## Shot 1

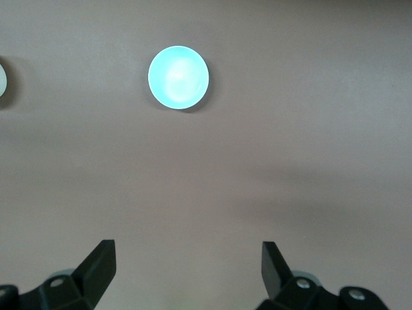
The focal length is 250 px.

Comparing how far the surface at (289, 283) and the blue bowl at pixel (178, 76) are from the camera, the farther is the blue bowl at pixel (178, 76).
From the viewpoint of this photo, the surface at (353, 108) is 53.8 cm away.
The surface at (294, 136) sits 55.2 cm from the camera.
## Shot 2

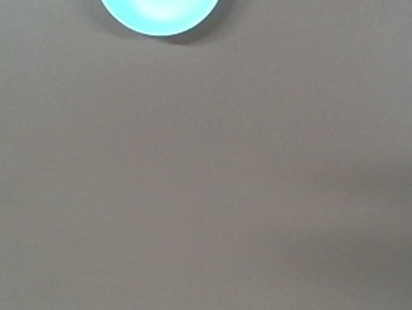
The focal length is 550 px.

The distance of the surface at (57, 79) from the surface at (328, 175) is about 29.4 cm.
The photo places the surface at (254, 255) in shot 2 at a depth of 59.0 cm.
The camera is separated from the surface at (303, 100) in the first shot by 53.7 cm.
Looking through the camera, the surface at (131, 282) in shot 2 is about 60.2 cm away.
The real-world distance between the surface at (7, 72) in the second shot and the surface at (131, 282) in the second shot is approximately 25.6 cm.
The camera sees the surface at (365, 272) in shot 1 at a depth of 61.1 cm.
